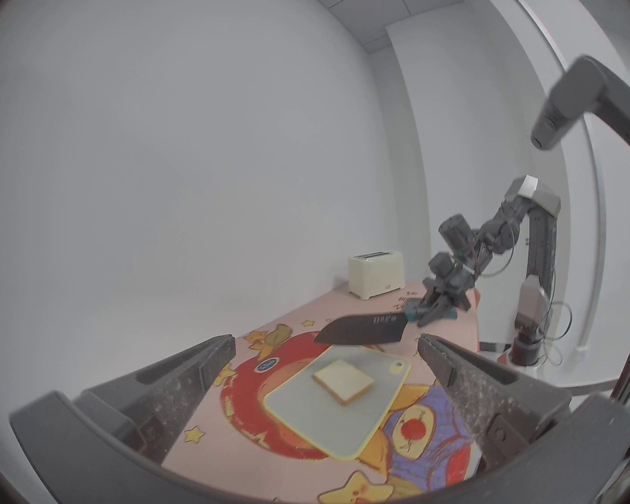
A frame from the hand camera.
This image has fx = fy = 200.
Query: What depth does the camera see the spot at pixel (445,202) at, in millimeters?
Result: approximately 1237 millimeters
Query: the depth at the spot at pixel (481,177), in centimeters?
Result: approximately 104.4 centimeters
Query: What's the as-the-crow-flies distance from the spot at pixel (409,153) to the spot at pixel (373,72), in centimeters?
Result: approximately 96.6 centimeters
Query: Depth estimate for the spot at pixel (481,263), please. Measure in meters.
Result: approximately 0.310 meters
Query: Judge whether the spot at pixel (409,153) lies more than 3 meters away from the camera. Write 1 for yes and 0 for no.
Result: 0
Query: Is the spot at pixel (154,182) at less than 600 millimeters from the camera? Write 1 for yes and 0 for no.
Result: 1
